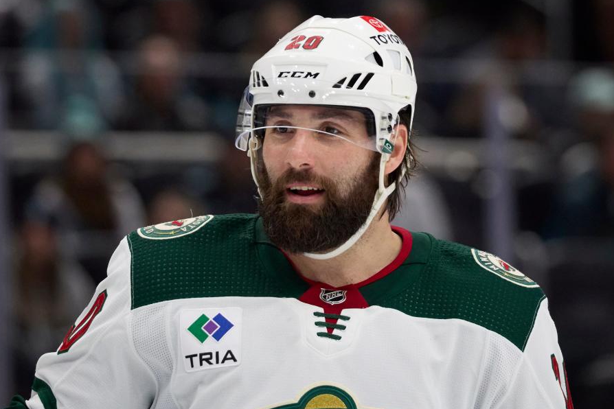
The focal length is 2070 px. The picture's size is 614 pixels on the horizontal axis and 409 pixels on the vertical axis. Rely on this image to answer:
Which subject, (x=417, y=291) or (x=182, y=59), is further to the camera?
(x=182, y=59)

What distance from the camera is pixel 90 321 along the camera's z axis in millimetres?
4115

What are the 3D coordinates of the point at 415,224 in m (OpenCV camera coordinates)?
(0.45, 0.08, 8.53)

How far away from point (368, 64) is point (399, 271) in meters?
0.43

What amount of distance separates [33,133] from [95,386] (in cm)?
448

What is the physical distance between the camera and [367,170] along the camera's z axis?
415cm

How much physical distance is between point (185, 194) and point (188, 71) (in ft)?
2.36

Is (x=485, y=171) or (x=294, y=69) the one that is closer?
(x=294, y=69)

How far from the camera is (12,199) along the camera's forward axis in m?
8.19

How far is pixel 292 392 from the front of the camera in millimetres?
3922

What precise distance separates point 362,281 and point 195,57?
5.86 metres

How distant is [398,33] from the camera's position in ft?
36.0

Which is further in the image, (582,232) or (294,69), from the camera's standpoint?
(582,232)

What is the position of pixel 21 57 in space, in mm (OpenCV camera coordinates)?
(-1206, -620, 8739)

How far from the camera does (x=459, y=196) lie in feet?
28.8

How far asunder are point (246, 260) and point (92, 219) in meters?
4.31

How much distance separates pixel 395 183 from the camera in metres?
4.39

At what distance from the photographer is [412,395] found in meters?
3.96

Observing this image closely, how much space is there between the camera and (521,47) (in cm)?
1207

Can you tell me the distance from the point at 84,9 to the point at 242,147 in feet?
23.3

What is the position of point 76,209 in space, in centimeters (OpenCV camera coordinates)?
(-94, 2, 842)
